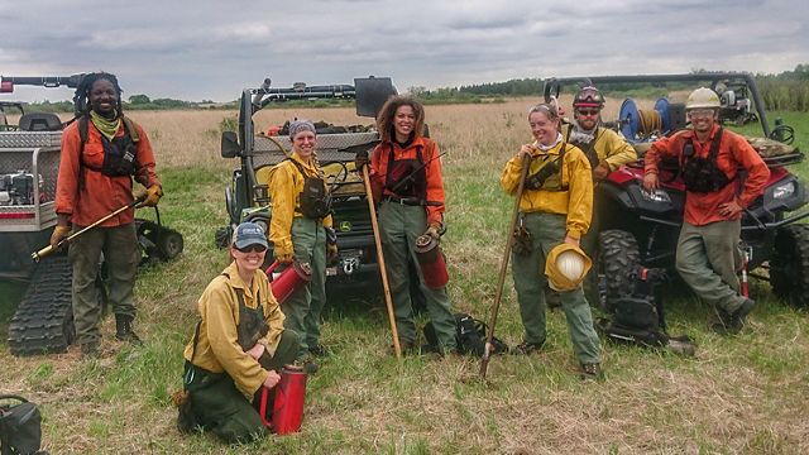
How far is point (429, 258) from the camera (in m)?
5.480
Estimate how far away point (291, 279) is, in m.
5.195
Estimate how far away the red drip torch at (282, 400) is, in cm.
437.5
